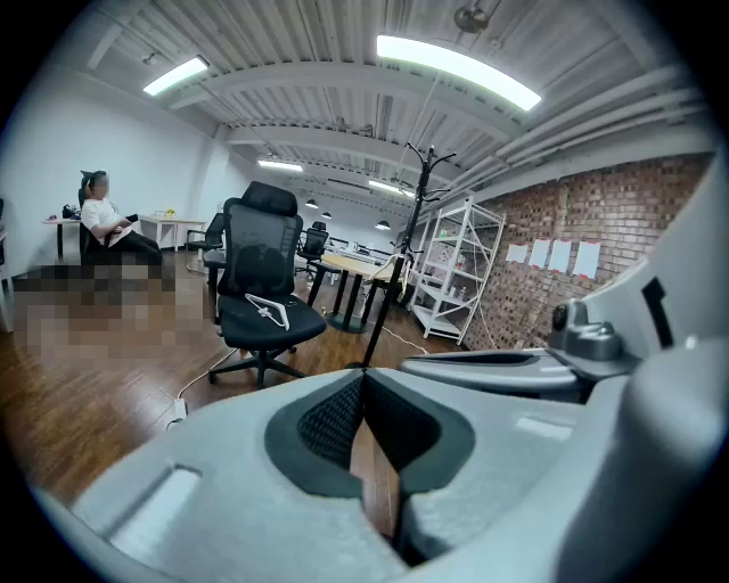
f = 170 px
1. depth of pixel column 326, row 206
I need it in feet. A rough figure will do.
Roughly 17 feet.
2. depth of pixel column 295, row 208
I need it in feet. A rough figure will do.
Roughly 3 feet.
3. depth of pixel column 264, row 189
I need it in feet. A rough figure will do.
Roughly 3 feet.
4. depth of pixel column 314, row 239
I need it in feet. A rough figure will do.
Roughly 12 feet.
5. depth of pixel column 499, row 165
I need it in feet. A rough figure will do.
Roughly 5 feet.
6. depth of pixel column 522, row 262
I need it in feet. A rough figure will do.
Roughly 5 feet.
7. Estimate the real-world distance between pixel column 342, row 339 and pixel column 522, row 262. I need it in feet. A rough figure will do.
Roughly 7 feet.
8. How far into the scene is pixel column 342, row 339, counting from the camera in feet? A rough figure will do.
Roughly 6 feet.
